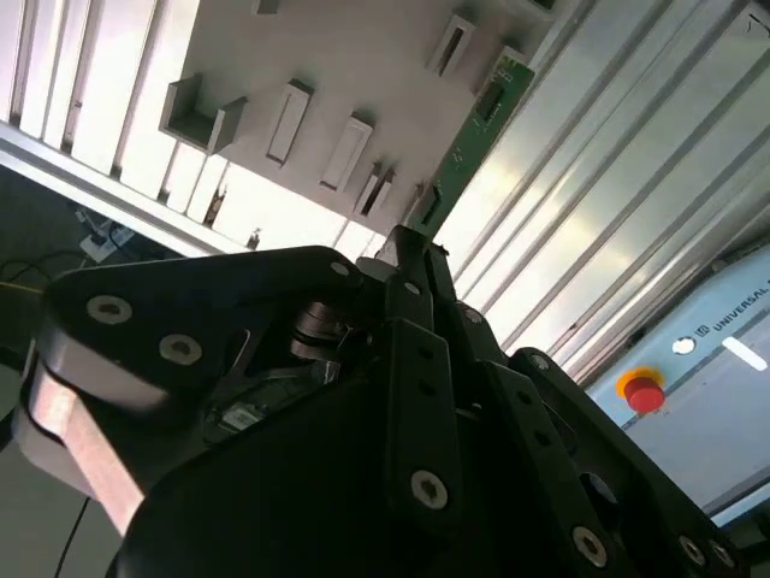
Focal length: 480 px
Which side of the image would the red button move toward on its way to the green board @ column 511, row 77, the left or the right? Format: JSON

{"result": "left"}

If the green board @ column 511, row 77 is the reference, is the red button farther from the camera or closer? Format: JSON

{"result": "farther"}

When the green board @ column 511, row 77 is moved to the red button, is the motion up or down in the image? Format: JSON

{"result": "down"}

